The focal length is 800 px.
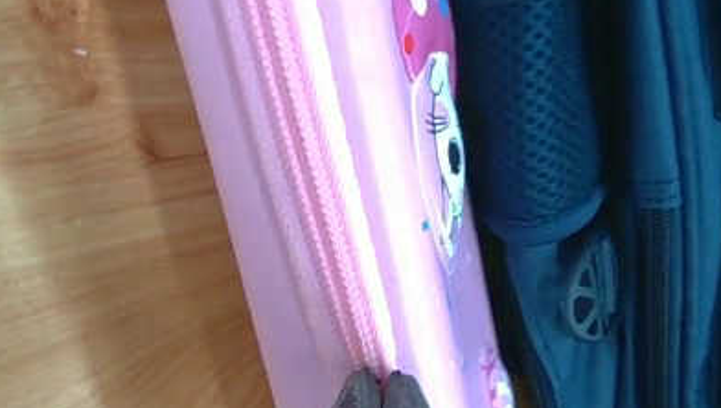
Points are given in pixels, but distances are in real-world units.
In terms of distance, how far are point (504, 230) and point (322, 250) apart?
82 millimetres

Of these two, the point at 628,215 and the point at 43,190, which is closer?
the point at 43,190

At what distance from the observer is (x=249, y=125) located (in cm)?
14.9

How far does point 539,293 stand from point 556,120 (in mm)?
49

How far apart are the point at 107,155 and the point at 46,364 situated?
0.051m

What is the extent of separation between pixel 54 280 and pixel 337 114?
0.084 meters

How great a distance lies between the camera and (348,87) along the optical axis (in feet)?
0.473

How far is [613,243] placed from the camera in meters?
0.231

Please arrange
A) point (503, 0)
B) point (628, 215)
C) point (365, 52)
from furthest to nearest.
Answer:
1. point (628, 215)
2. point (503, 0)
3. point (365, 52)

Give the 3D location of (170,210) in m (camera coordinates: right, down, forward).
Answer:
(-0.048, 0.002, 0.203)

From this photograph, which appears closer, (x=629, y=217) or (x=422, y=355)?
(x=422, y=355)

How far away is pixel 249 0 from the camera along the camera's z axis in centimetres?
14.2

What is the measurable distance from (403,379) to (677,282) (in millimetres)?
128

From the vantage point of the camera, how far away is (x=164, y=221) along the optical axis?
0.662ft

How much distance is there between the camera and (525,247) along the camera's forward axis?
217mm

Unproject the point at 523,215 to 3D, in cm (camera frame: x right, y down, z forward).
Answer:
(4.4, 0.4, 21.3)

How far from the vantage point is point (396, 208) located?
0.149 m

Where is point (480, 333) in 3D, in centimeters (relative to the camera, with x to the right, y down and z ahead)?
(2.9, 3.1, 18.7)

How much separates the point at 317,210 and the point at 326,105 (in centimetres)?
1.9

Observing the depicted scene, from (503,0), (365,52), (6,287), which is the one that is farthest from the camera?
(503,0)

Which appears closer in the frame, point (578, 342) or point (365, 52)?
point (365, 52)

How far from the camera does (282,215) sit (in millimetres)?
150

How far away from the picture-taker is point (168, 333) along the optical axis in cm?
20.1
